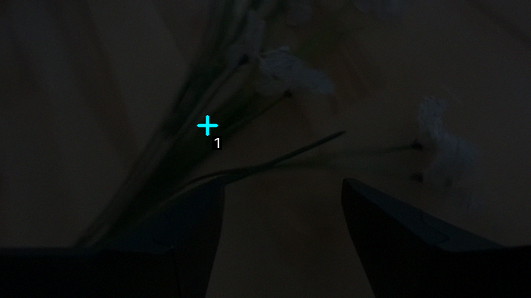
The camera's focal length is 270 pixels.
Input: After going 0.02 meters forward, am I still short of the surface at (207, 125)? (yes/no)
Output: Yes.
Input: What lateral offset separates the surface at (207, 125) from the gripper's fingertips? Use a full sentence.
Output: Compared with the fingertips, the surface at (207, 125) sits off to the side by 0.040 meters to the left.
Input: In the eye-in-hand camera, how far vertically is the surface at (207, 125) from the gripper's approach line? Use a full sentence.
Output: Aligning the fingers with the surface at (207, 125), as seen in the wrist camera, takes a vertical move of 0.016 meters up.
